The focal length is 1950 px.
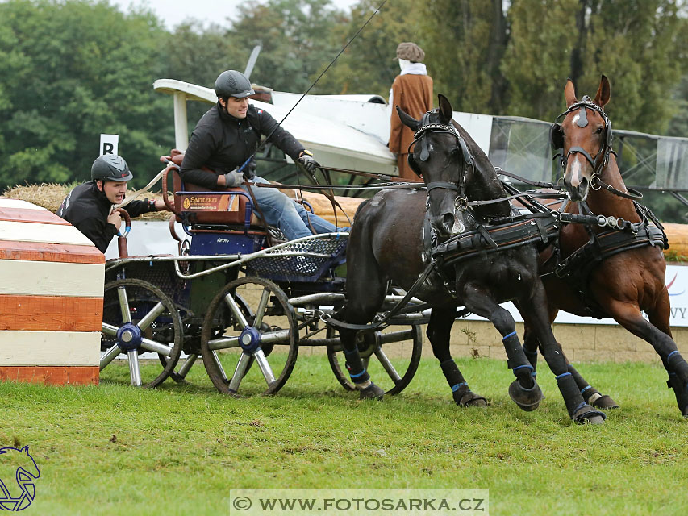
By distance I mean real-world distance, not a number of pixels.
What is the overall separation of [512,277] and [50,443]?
376cm

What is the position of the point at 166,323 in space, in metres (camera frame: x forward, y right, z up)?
(16.09, -1.46, -0.54)

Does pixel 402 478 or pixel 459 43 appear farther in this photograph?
pixel 459 43

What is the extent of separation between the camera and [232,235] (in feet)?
50.8

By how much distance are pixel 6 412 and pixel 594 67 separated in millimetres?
34229

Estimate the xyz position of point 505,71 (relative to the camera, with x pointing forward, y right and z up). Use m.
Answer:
(45.66, 3.77, 4.36)

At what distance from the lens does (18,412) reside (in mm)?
11719

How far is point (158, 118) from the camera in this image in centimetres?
7787

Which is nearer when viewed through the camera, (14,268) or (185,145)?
(14,268)

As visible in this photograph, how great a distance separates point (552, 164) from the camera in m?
31.2

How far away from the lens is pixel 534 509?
8252 millimetres

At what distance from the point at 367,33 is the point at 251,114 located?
5695 centimetres

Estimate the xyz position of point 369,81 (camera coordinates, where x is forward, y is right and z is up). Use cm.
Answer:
(7193, 95, 652)

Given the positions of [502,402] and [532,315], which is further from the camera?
[502,402]

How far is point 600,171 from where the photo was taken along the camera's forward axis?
43.8 ft

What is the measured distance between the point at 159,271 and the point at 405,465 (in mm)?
6547

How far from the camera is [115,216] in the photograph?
16532 mm

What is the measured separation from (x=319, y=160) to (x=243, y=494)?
19.3 m

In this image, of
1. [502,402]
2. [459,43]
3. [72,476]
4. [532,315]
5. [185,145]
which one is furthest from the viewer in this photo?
[459,43]

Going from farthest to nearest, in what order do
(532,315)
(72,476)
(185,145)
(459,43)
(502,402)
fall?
(459,43) → (185,145) → (502,402) → (532,315) → (72,476)

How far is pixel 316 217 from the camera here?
53.0 feet

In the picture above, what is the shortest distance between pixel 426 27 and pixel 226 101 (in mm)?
33157

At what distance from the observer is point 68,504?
8056 mm
